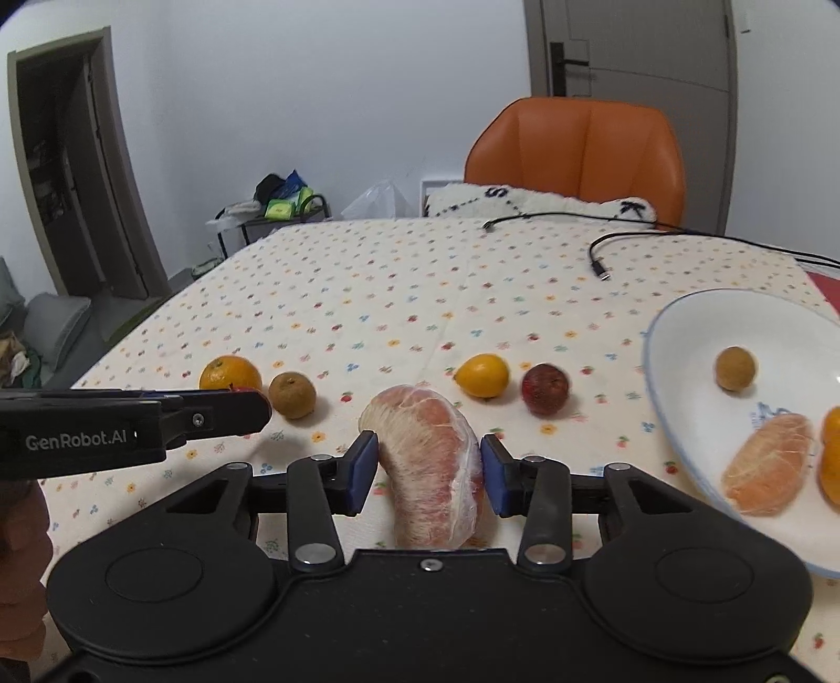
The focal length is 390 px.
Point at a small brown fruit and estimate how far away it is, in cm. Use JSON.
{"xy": [735, 369], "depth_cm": 16.8}
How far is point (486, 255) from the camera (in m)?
0.371
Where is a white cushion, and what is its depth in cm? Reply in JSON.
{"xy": [541, 202], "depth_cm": 70.9}
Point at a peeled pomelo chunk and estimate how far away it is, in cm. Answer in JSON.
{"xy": [428, 463], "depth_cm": 12.0}
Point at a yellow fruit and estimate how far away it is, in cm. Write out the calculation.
Pixel: (482, 374)
Edge pixels: (467, 393), (502, 359)
Span in the image = √((502 - 467)² + (393 - 359)²) = 49 px
True span ≈ 2.6 cm
Depth = focal length · true span / span in the image = 390 · 2.6 / 49 = 20.7 cm
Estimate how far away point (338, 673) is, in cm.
3.3
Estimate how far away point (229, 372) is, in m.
0.203
